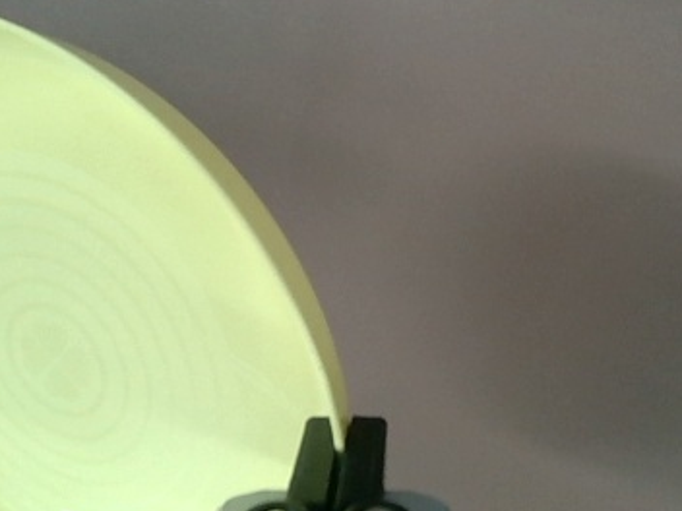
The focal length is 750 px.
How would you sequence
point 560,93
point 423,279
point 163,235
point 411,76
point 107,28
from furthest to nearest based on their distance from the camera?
1. point 107,28
2. point 423,279
3. point 411,76
4. point 560,93
5. point 163,235

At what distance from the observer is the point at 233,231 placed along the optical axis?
161 millimetres

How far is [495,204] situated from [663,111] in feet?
0.386

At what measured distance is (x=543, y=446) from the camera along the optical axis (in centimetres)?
52.4

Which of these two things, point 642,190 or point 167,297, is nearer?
point 167,297

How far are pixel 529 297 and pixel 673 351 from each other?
0.095 metres

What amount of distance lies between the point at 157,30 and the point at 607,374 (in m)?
0.390

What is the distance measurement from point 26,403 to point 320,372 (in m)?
0.110

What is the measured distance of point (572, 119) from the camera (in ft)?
1.436

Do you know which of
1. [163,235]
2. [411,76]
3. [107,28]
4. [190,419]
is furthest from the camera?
[107,28]

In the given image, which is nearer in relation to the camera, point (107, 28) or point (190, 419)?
point (190, 419)

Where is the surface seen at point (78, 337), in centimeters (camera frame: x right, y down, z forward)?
(-6.7, 2.1, 20.1)

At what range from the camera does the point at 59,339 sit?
0.204 meters

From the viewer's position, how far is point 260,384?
17.9 cm

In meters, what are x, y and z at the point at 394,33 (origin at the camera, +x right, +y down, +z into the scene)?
(0.034, -0.140, 0.464)

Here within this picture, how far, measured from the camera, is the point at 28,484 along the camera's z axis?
0.229m

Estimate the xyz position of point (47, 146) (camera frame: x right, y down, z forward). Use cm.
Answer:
(-6.8, -2.6, 17.7)

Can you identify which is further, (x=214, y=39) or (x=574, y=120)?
(x=214, y=39)

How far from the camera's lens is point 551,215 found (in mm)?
464

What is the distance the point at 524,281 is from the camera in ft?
1.597

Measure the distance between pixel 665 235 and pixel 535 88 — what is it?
119 millimetres

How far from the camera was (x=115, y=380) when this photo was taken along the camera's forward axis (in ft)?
0.661

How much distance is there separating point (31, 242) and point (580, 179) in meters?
0.342
